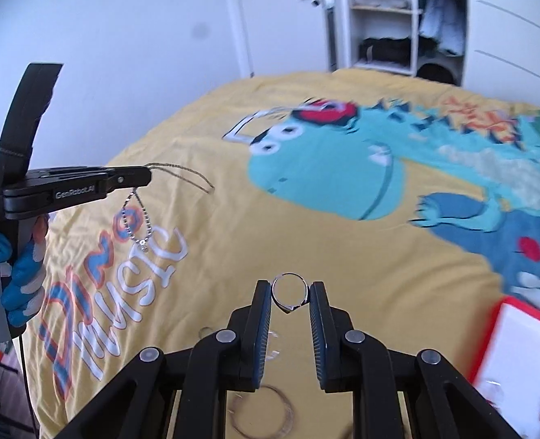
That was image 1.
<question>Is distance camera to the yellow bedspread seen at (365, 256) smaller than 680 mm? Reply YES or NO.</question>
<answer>YES</answer>
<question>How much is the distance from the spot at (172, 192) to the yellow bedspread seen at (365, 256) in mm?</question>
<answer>393 mm</answer>
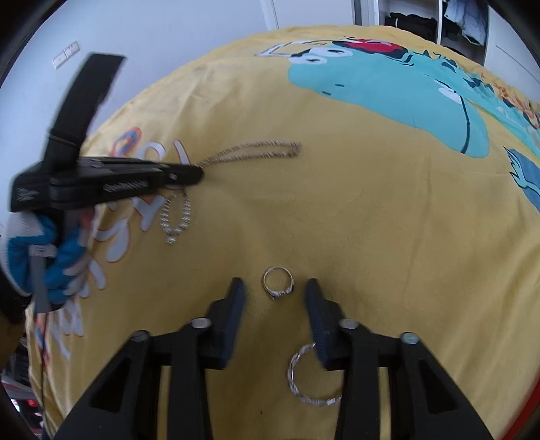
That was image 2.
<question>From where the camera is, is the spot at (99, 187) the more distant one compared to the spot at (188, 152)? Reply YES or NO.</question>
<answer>NO</answer>
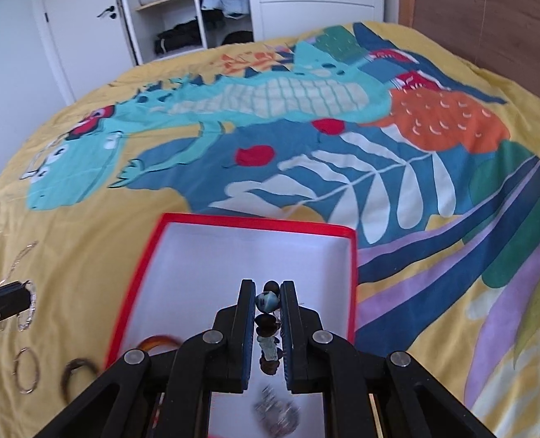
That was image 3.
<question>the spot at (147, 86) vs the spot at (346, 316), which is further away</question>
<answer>The spot at (147, 86)</answer>
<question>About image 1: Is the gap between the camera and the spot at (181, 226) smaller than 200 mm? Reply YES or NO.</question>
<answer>NO</answer>
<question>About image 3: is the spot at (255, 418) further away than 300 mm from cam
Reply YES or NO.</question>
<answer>NO</answer>
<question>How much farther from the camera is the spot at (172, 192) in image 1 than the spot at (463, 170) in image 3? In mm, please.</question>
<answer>222 mm</answer>
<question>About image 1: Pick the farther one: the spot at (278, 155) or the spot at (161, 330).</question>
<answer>The spot at (278, 155)</answer>
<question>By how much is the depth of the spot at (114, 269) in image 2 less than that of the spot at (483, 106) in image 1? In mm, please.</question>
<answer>454 mm</answer>
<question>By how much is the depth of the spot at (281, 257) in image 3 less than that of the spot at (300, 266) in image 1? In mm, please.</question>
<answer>74 mm</answer>
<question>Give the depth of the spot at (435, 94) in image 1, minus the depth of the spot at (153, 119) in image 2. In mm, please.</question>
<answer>443 mm</answer>
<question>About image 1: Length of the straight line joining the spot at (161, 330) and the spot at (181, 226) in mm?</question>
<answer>190 mm</answer>
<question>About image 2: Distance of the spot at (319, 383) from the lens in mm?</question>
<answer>91 mm</answer>
